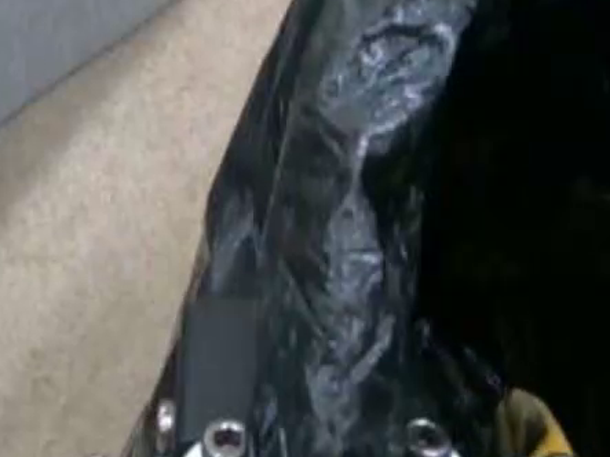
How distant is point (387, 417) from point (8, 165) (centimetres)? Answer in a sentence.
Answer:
The distance separating point (8, 165) and point (387, 417) is roughly 54.1 centimetres.
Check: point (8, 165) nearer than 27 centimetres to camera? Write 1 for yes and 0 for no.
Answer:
0
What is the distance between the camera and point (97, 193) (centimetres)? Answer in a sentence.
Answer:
The distance between the lens and point (97, 193) is 56.4 centimetres.
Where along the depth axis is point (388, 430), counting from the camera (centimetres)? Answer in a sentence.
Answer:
In camera coordinates, point (388, 430) has a depth of 10.0 centimetres.
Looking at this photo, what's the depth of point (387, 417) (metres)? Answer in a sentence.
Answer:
The camera sees point (387, 417) at a depth of 0.100 metres.
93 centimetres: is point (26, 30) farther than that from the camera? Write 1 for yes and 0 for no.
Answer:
0
